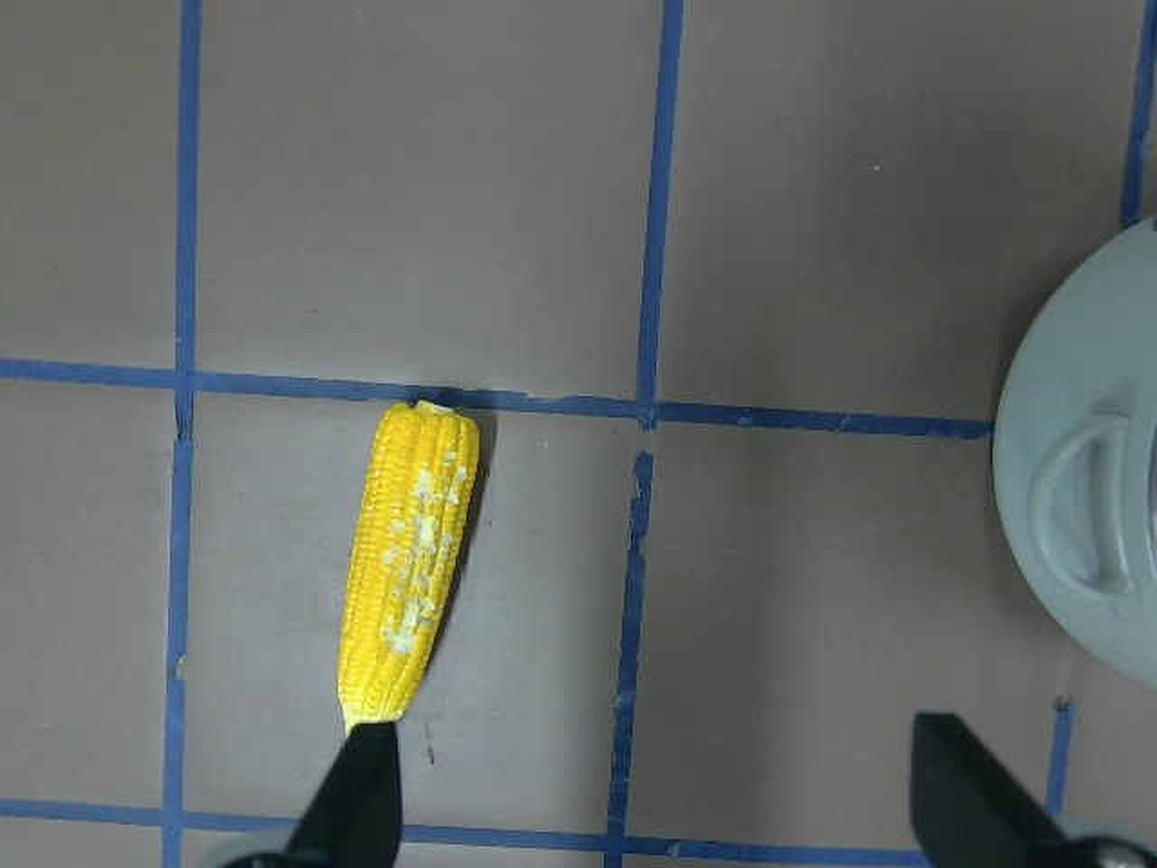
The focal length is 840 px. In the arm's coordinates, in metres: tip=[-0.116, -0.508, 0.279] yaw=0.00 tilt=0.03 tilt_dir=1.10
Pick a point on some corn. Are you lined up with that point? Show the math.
Corn: pixel (423, 460)
Spot straight below the gripper: (601, 502)
Error right in the image ≈ -0.084 m
Error up in the image ≈ 0.028 m
Image right, in the arm's axes = (cos(yaw), sin(yaw)) = (cos(0.00), sin(0.00)) = (1.000, 0.000)
Image up, in the arm's axes = (-sin(yaw), cos(yaw)) = (0.000, 1.000)
Move = error right * image right + error up * image up = -0.084 * (1.000, 0.000) + 0.028 * (0.000, 1.000) = (-0.084, 0.028) m
New position = tip + move = (-0.116, -0.508) + (-0.084, 0.028) = (-0.200, -0.480) m
Length of the move = sqrt((-0.084)^2 + 0.028^2) = 0.089 m
Lined up (within 0.02 m)? 0.089 >= 0.02, so no
